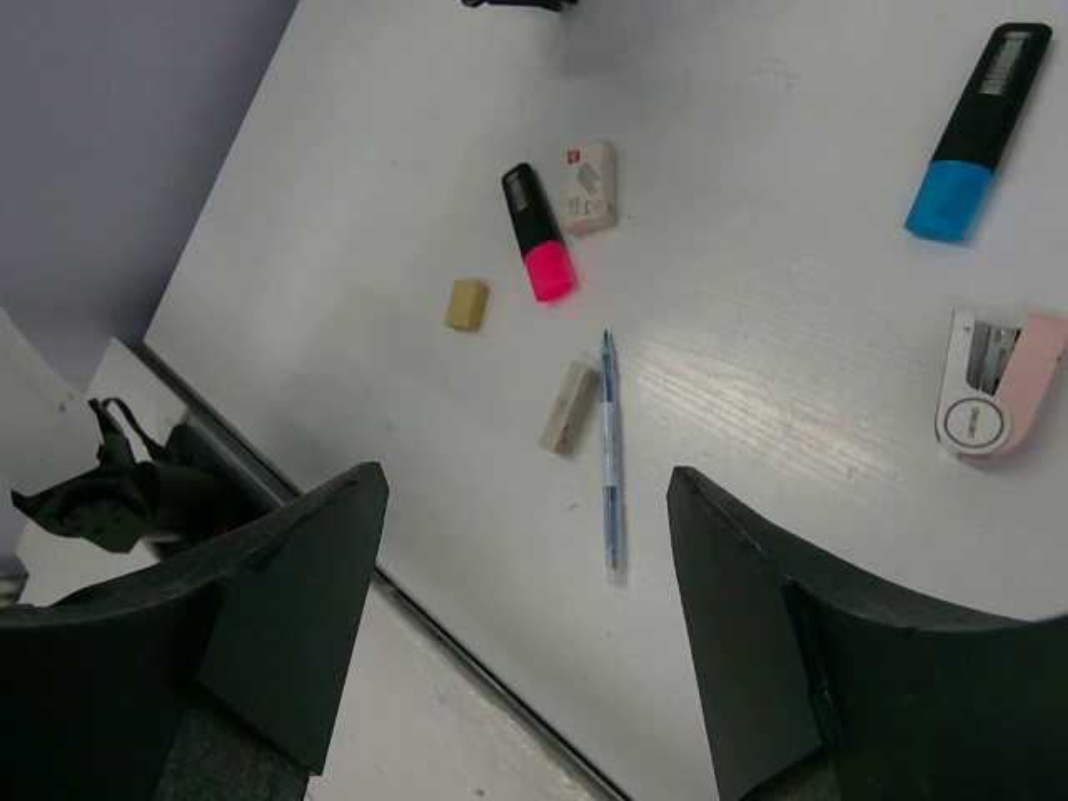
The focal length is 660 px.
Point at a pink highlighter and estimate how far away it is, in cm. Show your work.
Position in the image: (543, 251)
Endpoints: (517, 239), (557, 225)
Size in the image = sqrt((557 - 517)^2 + (239 - 225)^2) = 42 px
Actual size: about 2.7 cm
Depth = focal length * actual size / size in the image = 660 * 2.7 / 42 = 42.4 cm
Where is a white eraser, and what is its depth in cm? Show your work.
Position in the image: (591, 166)
Endpoints: (589, 231), (591, 146)
Size in the image = sqrt((591 - 589)^2 + (231 - 146)^2) = 85 px
Actual size: about 5.4 cm
Depth = focal length * actual size / size in the image = 660 * 5.4 / 85 = 41.9 cm
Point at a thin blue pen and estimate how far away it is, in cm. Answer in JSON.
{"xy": [613, 496], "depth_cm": 36.3}
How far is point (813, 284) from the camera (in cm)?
33.4
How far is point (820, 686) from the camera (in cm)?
6.5
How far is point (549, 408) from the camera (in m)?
0.40
